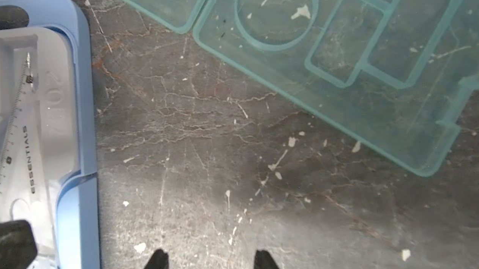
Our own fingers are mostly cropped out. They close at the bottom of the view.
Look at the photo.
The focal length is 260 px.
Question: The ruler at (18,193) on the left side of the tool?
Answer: yes

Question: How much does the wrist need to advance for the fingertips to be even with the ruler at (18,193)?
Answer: 5.4 cm

